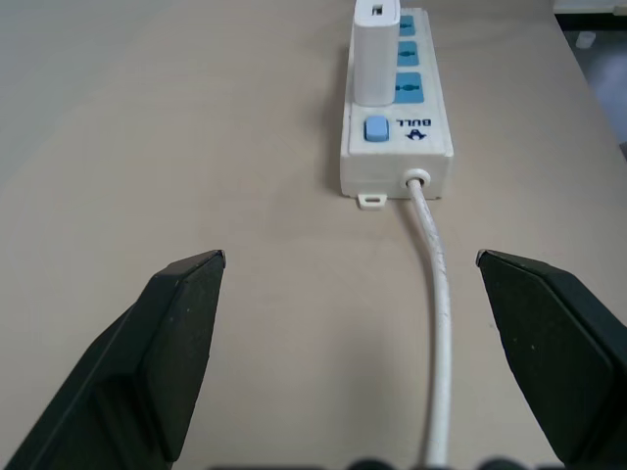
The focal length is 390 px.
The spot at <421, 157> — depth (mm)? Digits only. 193
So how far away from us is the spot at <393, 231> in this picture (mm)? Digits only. 210
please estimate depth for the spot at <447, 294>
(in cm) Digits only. 17.8
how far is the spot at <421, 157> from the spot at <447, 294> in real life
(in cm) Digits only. 6.9
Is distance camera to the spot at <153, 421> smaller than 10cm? yes
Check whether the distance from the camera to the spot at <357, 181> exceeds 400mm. no
